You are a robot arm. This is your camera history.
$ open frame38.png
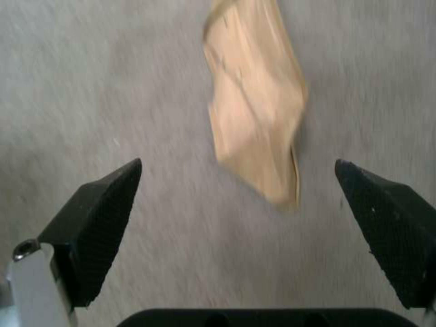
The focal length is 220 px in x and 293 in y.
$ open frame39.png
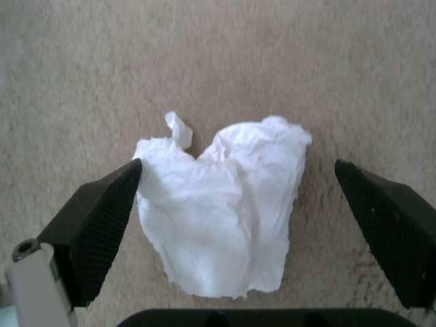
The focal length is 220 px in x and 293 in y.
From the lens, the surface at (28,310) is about 59mm away.
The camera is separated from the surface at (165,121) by 164mm.
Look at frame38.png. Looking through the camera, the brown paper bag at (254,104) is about 238mm away.
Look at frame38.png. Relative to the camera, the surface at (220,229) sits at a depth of 256mm.
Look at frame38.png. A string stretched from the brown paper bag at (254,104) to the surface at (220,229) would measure 112mm.
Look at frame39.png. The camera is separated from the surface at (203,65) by 162mm.
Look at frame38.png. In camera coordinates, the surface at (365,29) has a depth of 294mm.
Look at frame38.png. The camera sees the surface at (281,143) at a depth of 234mm.
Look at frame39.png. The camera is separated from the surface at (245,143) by 124mm.
